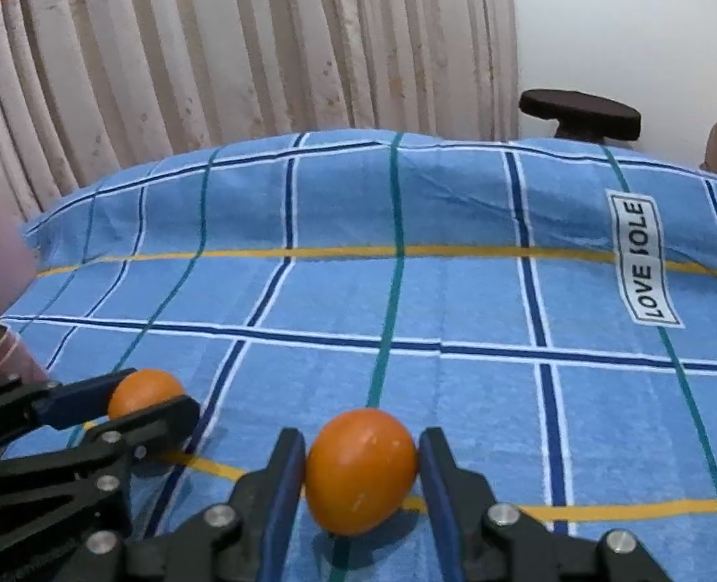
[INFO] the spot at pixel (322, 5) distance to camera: 1.06 m
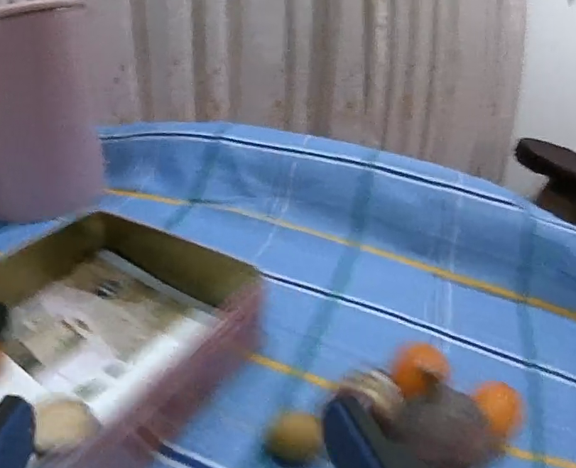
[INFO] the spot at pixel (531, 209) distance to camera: 0.35 m
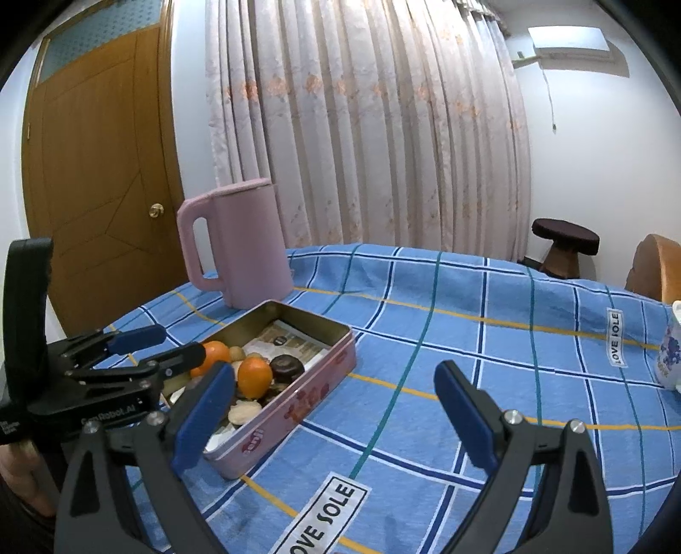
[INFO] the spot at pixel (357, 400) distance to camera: 0.25 m
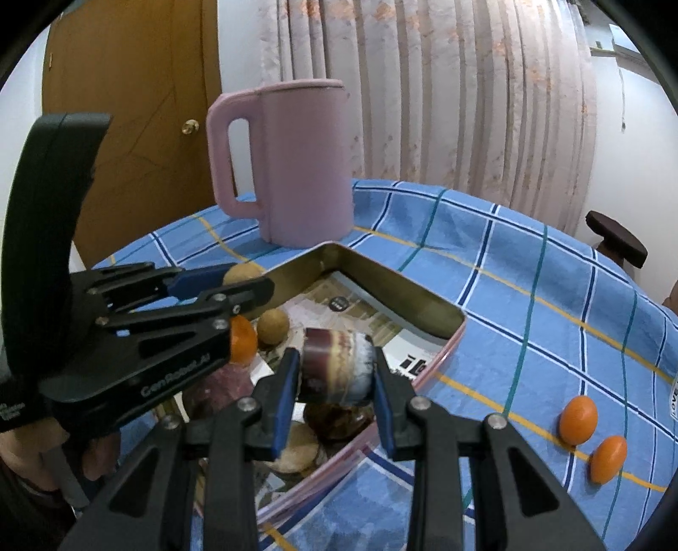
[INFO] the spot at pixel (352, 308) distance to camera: 0.24 m
